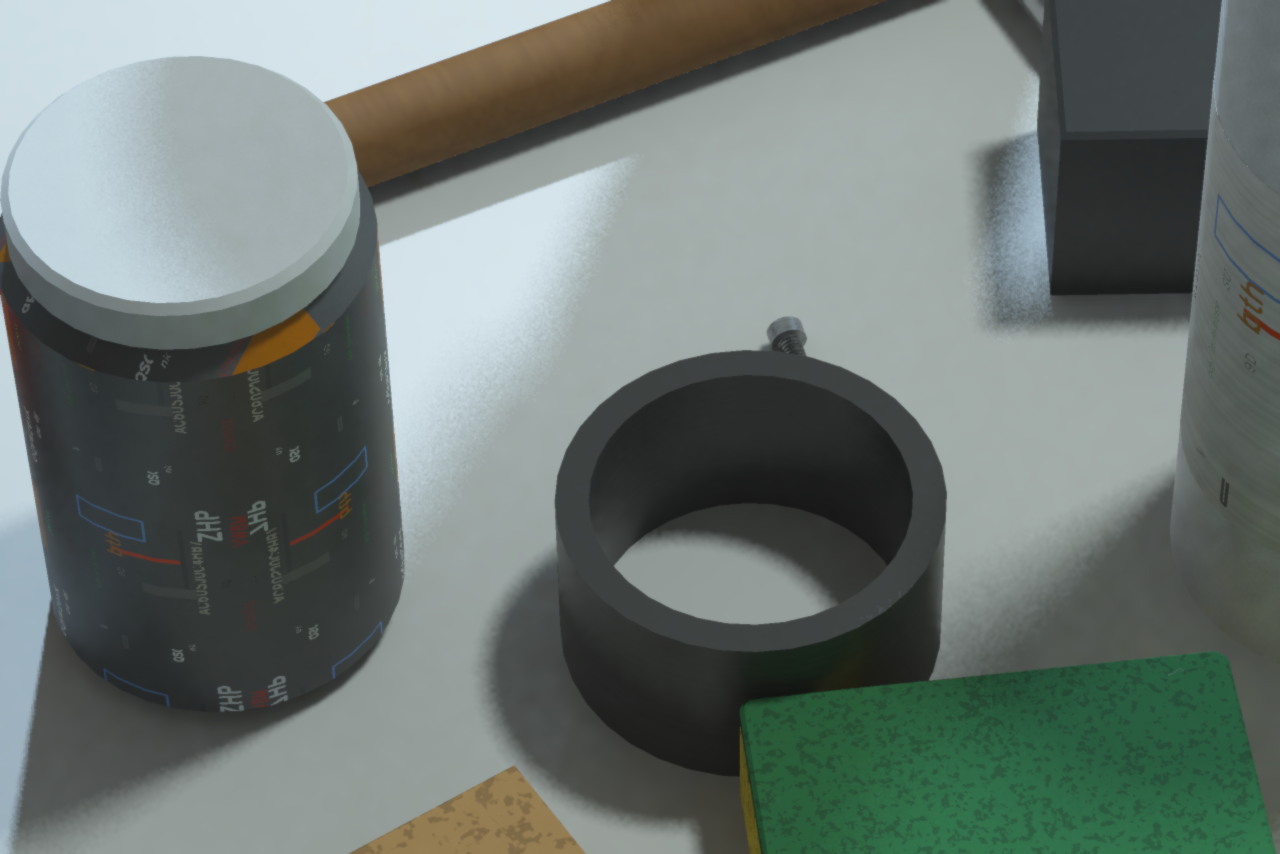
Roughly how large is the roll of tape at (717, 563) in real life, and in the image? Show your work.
True span: about 9.0 cm
Edge pixels: (558, 571), (943, 554)
Span in pixels = sqrt((943 - 558)^2 + (571 - 554)^2) = 385 px
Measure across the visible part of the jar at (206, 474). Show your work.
True span: about 16.0 cm
Edge pixels: (172, 57), (226, 710)
Span in pixels = sqrt((226 - 172)^2 + (710 - 57)^2) = 655 px
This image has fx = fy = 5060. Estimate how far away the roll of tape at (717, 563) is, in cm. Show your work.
Distance = focal length * true span / span in pixels = 5060 * 9.0 / 385 = 118.3 cm
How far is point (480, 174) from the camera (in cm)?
132.1
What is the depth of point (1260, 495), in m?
1.172
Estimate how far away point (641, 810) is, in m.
1.187
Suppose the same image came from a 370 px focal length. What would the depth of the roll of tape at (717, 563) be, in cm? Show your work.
Distance = focal length * true span / span in pixels = 370 * 9.0 / 385 = 8.6 cm
